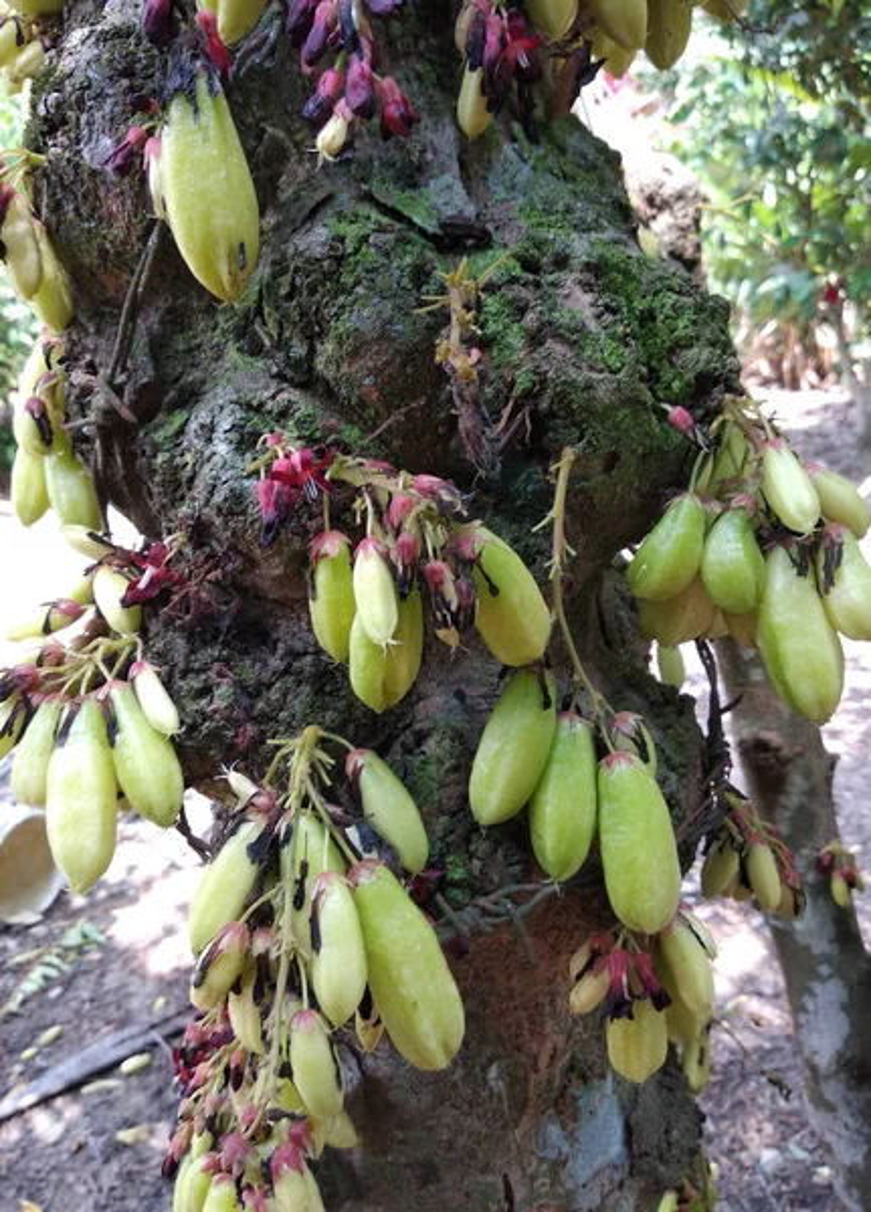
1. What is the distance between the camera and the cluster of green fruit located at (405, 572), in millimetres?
414
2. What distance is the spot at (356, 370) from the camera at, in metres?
0.460
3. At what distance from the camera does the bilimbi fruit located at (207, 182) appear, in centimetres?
42.1
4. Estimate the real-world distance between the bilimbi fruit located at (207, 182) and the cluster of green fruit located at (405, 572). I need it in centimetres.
12.3
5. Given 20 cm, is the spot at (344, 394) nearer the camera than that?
no
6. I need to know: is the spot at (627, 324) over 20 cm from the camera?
yes
